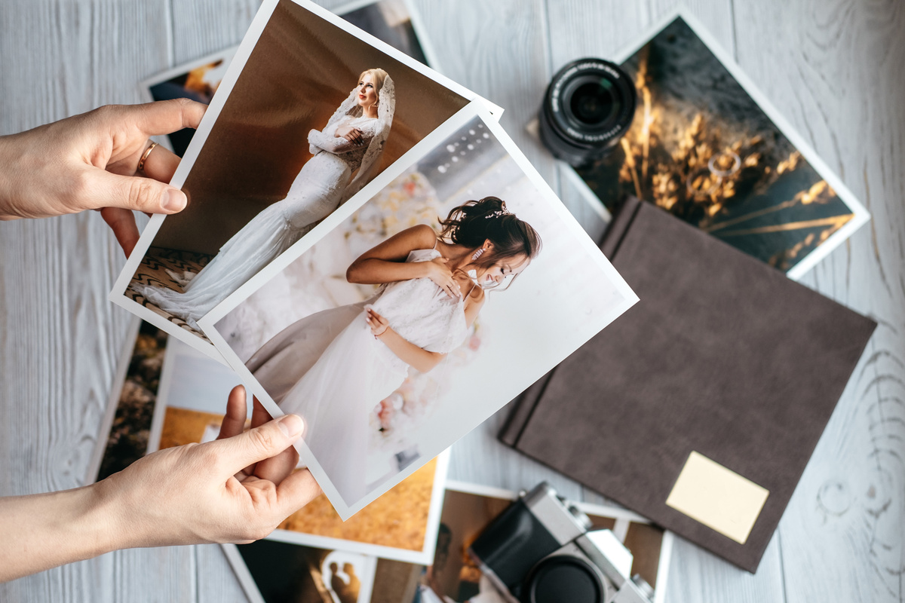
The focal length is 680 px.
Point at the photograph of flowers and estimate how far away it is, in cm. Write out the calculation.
Position in the image: (723, 157)
Edges: (623, 67), (834, 246)
Size in the image = sqrt((834 - 623)^2 + (246 - 67)^2) = 277 px
True size: about 18.9 cm
Distance from the camera = focal length * true size / size in the image = 680 * 18.9 / 277 = 46.4 cm
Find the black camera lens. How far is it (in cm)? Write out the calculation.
Position in the image: (587, 110)
Edges: (558, 158), (614, 63)
Size in the image = sqrt((614 - 558)^2 + (158 - 63)^2) = 110 px
True size: about 6.9 cm
Distance from the camera = focal length * true size / size in the image = 680 * 6.9 / 110 = 42.7 cm
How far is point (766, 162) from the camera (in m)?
0.467
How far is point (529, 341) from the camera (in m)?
0.373
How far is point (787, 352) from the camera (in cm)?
44.1
